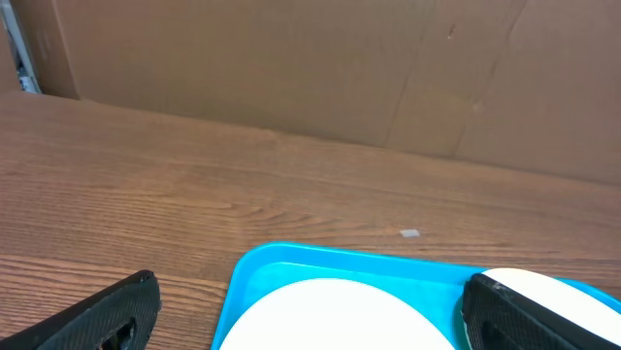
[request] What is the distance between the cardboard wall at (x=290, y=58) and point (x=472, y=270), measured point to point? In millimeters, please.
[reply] 416
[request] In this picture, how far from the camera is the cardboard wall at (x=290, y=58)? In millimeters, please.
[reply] 535
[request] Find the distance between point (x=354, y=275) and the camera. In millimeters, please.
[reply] 323
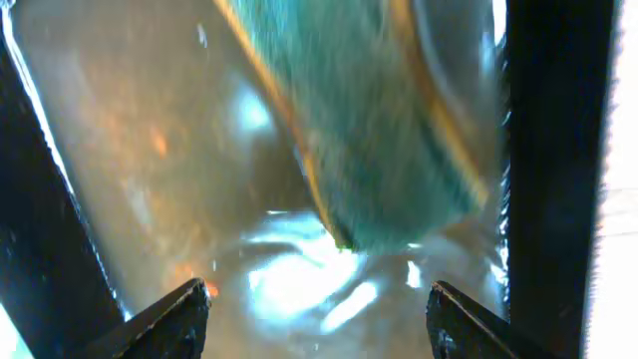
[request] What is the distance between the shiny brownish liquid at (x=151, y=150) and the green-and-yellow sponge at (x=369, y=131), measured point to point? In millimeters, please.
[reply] 85
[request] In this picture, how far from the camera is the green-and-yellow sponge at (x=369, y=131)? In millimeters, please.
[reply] 116
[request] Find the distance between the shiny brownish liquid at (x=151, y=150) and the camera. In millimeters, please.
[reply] 127
